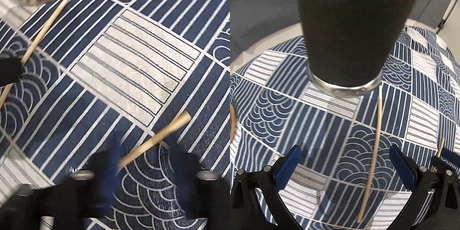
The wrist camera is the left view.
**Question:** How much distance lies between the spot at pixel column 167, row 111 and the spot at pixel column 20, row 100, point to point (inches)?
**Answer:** 4.5

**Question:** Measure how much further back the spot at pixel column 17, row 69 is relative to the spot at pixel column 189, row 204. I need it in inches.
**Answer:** 1.5

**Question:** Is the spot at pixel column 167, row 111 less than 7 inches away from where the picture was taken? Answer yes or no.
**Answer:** Yes.

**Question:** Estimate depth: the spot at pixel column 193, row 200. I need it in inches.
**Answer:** 3.0

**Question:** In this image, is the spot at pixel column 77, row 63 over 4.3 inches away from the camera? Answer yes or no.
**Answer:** Yes.

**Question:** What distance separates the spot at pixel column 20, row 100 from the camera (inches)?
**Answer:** 5.8

